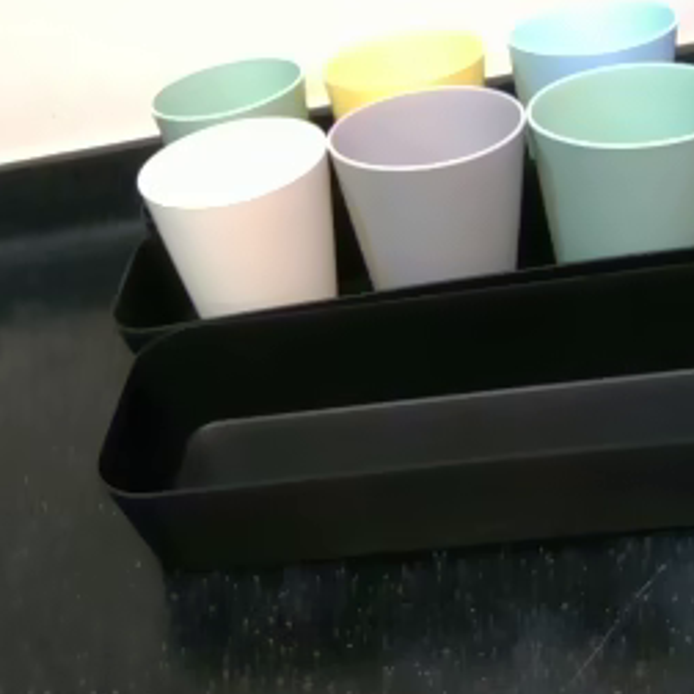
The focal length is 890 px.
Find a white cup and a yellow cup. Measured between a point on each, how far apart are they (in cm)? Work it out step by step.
White cup: pixel (232, 249), depth ≈ 33.6 cm
Yellow cup: pixel (403, 61), depth ≈ 43.6 cm
Offset across the image ≈ 12.2 cm
Depth offset = 43.6 − 33.6 = 10.0 cm
Distance = √(offset across the image² + depth offset²) = √(12.2² + 10.0²) = 15.8 cm
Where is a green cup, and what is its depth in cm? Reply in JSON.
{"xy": [243, 89], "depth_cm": 44.6}
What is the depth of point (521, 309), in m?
0.316
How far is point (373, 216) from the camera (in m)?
0.342
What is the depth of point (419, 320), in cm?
32.1
